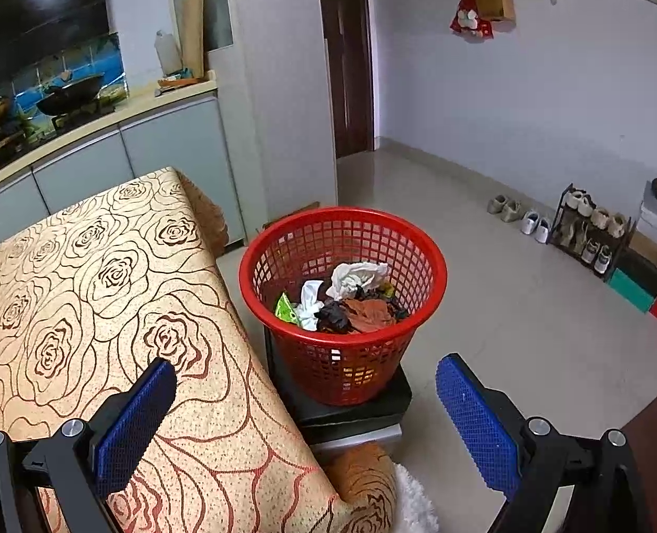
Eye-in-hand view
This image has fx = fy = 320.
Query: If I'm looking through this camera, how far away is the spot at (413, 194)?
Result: 1826 mm.
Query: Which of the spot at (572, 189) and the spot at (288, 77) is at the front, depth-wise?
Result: The spot at (288, 77).
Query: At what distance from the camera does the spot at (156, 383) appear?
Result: 86 mm.
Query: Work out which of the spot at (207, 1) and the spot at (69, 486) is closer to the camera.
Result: The spot at (69, 486).
